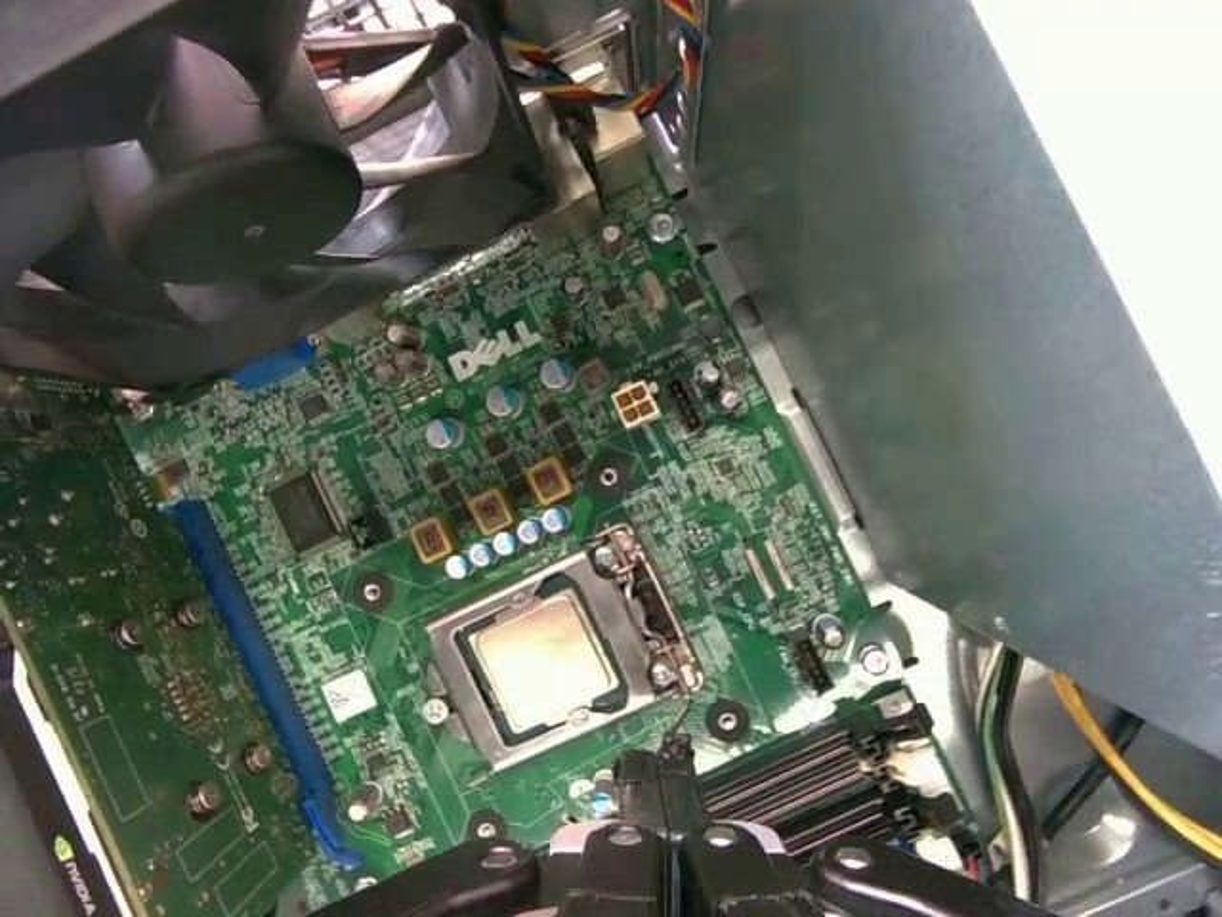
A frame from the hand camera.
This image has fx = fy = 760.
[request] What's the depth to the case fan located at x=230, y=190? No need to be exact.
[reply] 11 cm
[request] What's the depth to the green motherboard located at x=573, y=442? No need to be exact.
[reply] 21 cm
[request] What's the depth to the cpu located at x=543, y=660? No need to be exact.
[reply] 21 cm
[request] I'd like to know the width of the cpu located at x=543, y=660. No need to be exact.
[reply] 3 cm
